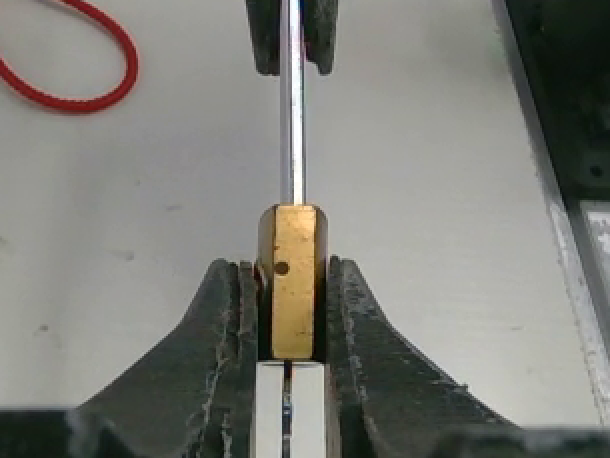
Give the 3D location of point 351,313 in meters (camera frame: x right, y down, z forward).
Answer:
(0.007, 0.012, 0.114)

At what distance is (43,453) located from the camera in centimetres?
3.5

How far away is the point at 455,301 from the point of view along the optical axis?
32.6cm

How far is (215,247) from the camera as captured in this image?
321mm

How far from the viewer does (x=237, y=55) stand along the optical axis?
0.381m

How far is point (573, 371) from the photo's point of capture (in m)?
0.317

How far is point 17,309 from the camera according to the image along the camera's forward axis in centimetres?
29.3

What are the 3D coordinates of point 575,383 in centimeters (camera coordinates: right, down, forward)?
(10.7, 6.1, 31.4)

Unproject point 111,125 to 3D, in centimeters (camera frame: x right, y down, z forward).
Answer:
(-8.6, -4.6, 34.6)

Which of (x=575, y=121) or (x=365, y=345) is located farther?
(x=575, y=121)

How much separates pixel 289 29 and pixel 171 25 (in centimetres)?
25.6

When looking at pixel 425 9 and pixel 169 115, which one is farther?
pixel 425 9

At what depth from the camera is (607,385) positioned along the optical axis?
12.60 inches

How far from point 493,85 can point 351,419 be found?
1.133 ft

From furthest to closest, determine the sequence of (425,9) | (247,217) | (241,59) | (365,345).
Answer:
(425,9)
(241,59)
(247,217)
(365,345)

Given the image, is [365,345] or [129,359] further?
[129,359]

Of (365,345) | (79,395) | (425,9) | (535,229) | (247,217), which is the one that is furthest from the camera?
(425,9)

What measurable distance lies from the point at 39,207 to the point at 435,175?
6.85 inches

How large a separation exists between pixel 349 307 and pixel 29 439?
8.4 centimetres

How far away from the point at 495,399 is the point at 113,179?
7.03 inches

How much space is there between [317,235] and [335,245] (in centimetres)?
19.7

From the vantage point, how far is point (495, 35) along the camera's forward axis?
1.379 ft

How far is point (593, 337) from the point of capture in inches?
13.04
